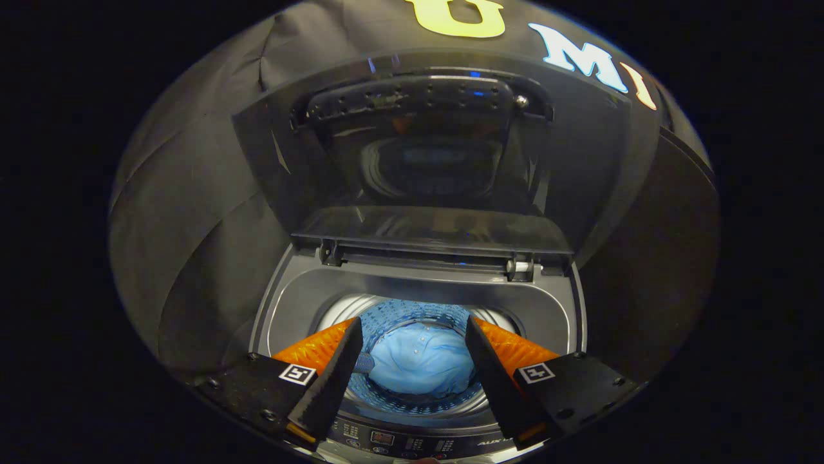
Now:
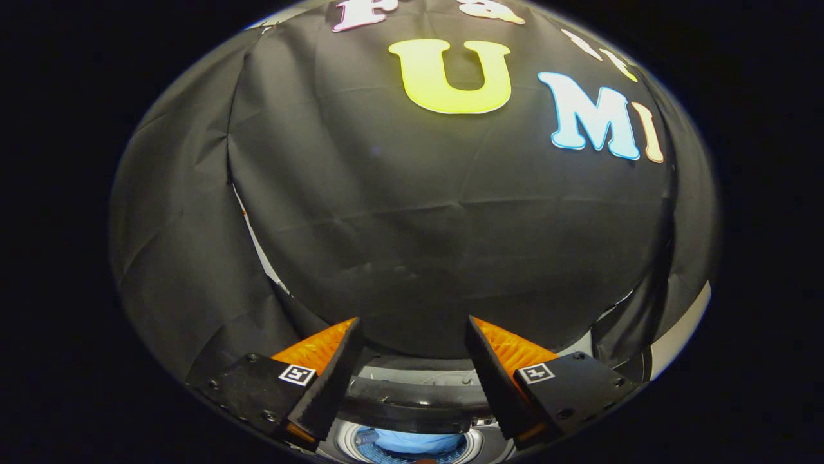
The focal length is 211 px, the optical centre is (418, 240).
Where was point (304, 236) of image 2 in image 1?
hidden
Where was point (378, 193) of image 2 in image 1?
hidden
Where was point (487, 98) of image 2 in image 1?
[485, 29]
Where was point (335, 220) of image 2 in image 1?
hidden
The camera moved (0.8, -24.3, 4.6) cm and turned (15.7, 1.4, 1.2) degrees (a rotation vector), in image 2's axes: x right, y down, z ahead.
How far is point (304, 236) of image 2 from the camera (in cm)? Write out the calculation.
Match in image 1: hidden, so can't triangulate
Depth ≈ 53.5 cm
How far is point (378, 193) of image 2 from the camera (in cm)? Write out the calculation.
Match in image 1: hidden, so can't triangulate
Depth ≈ 53.0 cm
